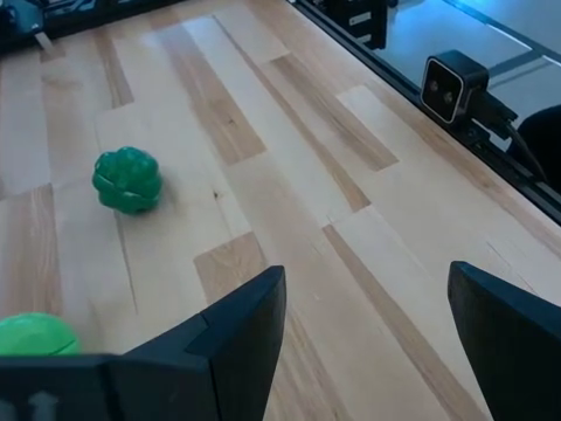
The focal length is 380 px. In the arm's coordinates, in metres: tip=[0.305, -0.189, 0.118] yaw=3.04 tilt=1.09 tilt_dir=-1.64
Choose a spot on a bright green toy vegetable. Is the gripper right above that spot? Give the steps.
Bright green toy vegetable: at (125, 180)
Spot straight below the gripper: (366, 409)
Gap right in the picture ≈ -0.166 m
Gap up in the picture ≈ 0.144 m
Picture right, in the arm's axes = (cos(yaw), sin(yaw)) = (cos(3.04), sin(3.04)) = (-0.995, 0.101)
Picture up, in the arm's axes = (-sin(yaw), cos(yaw)) = (-0.101, -0.995)
Move = gap right × picture right + gap up × picture up = -0.166 × (-0.995, 0.101) + 0.144 × (-0.101, -0.995) = (0.151, -0.160) m
New position = tip + move = (0.305, -0.189) + (0.151, -0.160) = (0.456, -0.349) m
Length of the move = √(0.151² + (-0.160)²) = 0.220 m
Lined up (within 0.02 m)? 0.220 ≥ 0.02, so no
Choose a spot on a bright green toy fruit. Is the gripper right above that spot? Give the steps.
Bright green toy fruit: at (32, 333)
Spot straight below the gripper: (366, 409)
Gap right in the picture ≈ -0.176 m
Gap up in the picture ≈ 0.027 m
Picture right, in the arm's axes = (cos(yaw), sin(yaw)) = (cos(3.04), sin(3.04)) = (-0.995, 0.101)
Picture up, in the arm's axes = (-sin(yaw), cos(yaw)) = (-0.101, -0.995)
Move = gap right × picture right + gap up × picture up = -0.176 × (-0.995, 0.101) + 0.027 × (-0.101, -0.995) = (0.172, -0.045) m
New position = tip + move = (0.305, -0.189) + (0.172, -0.045) = (0.477, -0.234) m
Length of the move = √(0.172² + (-0.045)²) = 0.178 m
Lined up (within 0.02 m)? 0.178 ≥ 0.02, so no
